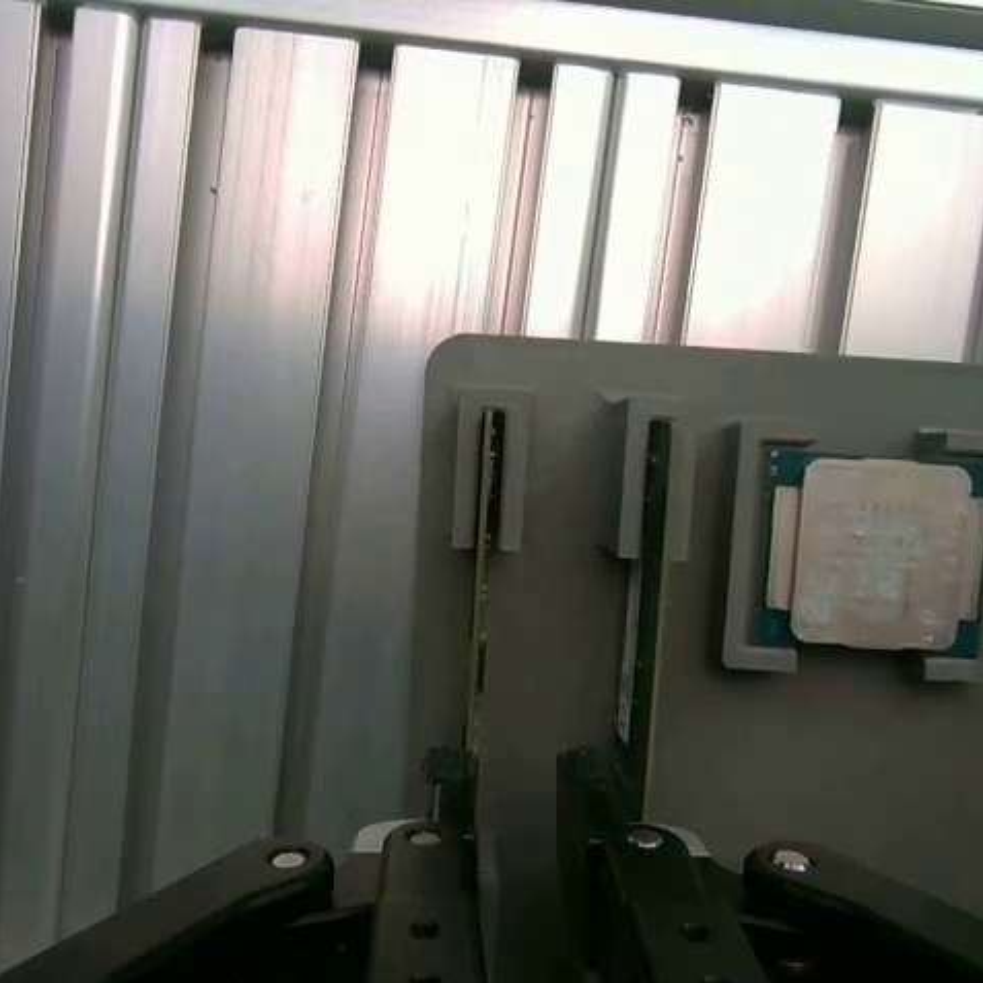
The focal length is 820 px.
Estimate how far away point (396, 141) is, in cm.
19.9
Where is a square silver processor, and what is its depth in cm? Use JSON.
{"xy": [891, 536], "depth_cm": 18.3}
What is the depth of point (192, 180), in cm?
20.4
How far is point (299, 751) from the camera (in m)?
0.207
